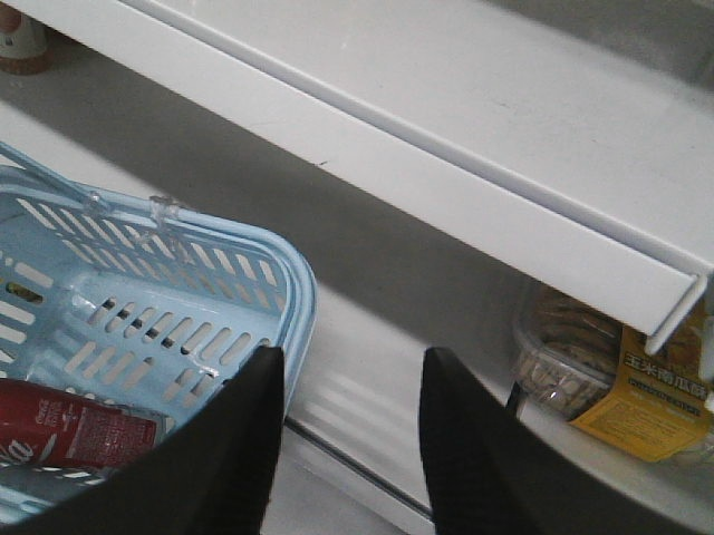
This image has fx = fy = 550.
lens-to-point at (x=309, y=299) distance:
33 cm
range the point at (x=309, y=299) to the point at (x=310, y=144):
11 cm
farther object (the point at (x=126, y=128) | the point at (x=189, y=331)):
The point at (x=126, y=128)
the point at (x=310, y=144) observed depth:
25 cm
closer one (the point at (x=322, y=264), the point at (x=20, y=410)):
The point at (x=20, y=410)
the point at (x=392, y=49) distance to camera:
28 cm
